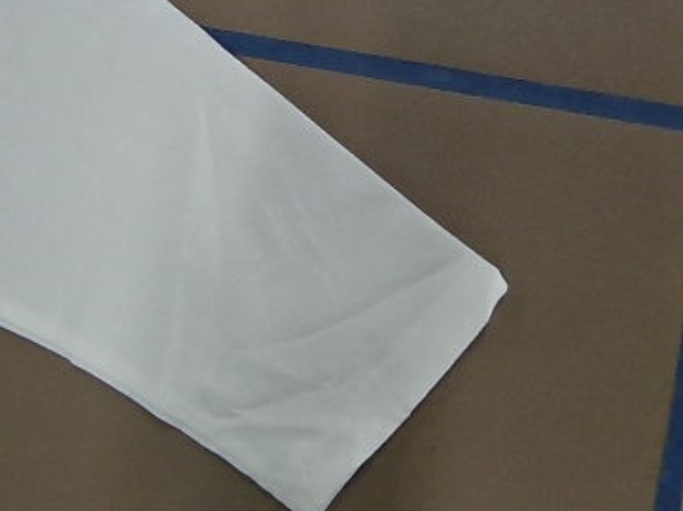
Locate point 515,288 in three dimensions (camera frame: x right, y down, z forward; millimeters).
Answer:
(72, 14, 362)

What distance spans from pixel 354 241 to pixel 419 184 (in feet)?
0.120

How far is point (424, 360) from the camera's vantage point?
357mm

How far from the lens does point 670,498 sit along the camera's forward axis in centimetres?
34.8

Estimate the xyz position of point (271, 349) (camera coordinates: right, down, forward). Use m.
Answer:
(-0.029, 0.039, 0.365)

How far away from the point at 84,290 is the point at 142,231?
0.035 meters

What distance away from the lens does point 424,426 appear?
0.363 meters

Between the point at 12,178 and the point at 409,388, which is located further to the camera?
the point at 12,178

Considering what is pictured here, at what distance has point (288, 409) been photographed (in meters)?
0.361

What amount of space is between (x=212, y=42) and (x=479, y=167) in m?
0.127

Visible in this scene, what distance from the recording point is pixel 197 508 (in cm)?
36.7

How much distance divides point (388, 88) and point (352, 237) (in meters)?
0.066

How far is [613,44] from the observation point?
362mm

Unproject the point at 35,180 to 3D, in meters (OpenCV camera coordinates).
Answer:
(-0.133, -0.033, 0.381)

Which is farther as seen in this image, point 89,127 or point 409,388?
point 89,127

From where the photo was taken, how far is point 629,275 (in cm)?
35.7

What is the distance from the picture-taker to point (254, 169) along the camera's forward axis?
1.219 ft

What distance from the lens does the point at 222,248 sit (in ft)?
1.216

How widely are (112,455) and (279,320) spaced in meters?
0.090

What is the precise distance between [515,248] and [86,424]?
0.195 metres
